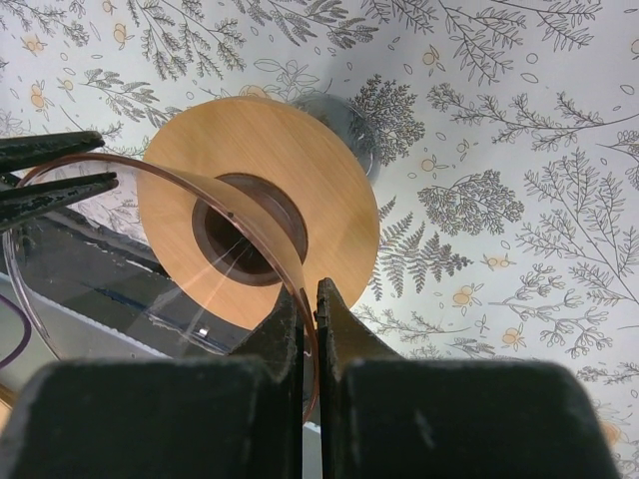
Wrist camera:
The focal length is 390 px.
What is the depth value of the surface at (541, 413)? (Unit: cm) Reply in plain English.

In this image, the depth of the surface at (541, 413) is roughly 3.1cm.

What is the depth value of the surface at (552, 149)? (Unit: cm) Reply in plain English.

In this image, the depth of the surface at (552, 149) is roughly 26.1cm.

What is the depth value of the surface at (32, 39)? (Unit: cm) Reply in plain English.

In this image, the depth of the surface at (32, 39) is roughly 32.2cm.

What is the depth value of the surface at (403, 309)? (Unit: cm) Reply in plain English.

In this image, the depth of the surface at (403, 309) is roughly 35.5cm.

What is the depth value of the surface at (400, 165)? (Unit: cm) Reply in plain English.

In this image, the depth of the surface at (400, 165) is roughly 29.3cm.

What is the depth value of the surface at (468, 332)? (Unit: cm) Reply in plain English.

In this image, the depth of the surface at (468, 332) is roughly 34.9cm.

